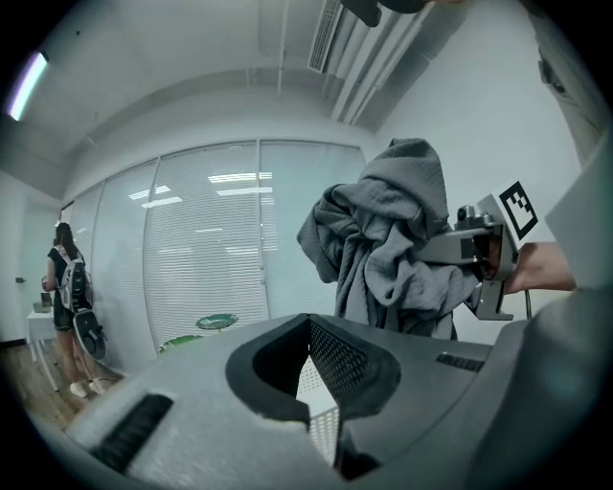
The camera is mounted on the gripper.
Query: So is the spot at (238, 232) further from the camera than 580 mm, would you say?
Result: yes
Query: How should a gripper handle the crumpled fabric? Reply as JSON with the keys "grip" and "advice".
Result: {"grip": "gentle pinch on a fold", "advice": "Lift it slowly and keep loose folds from snagging."}
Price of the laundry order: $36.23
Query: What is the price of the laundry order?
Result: It is $36.23.
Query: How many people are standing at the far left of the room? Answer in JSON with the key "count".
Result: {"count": 1}
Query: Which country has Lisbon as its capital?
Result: Lisbon is the capital of Portugal.
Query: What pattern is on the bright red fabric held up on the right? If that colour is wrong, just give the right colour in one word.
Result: Grey
Query: Are the camera and the garment located at (393, 239) less than 72 mm apart?
Result: no
